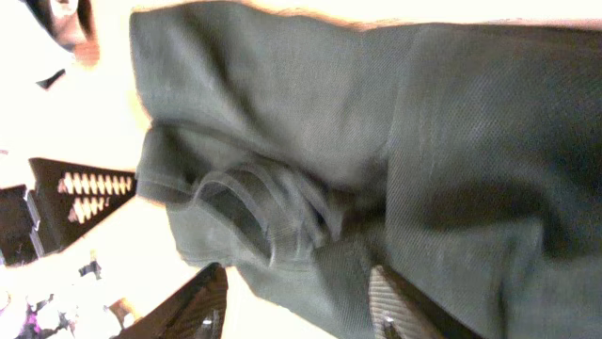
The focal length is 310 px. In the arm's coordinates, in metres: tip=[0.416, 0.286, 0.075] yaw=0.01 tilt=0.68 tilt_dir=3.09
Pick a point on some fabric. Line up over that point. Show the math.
Fabric: pixel (389, 147)
Going straight down, the gripper lands at: (392, 198)
Error right in the picture ≈ -0.005 m
Error up in the picture ≈ 0.025 m
Picture right, in the arm's axes = (cos(yaw), sin(yaw)) = (cos(0.01), sin(0.01)) = (1.000, 0.010)
Picture up, in the arm's axes = (-sin(yaw), cos(yaw)) = (-0.010, 1.000)
Move = error right × picture right + error up × picture up = -0.005 × (1.000, 0.010) + 0.025 × (-0.010, 1.000) = (-0.005, 0.025) m
Target = tip + move = (0.416, 0.286) + (-0.005, 0.025) = (0.411, 0.311) m
Length of the move = √((-0.005)² + 0.025²) = 0.025 m
Already lined up (within 0.02 m)? 0.025 ≥ 0.02, so no
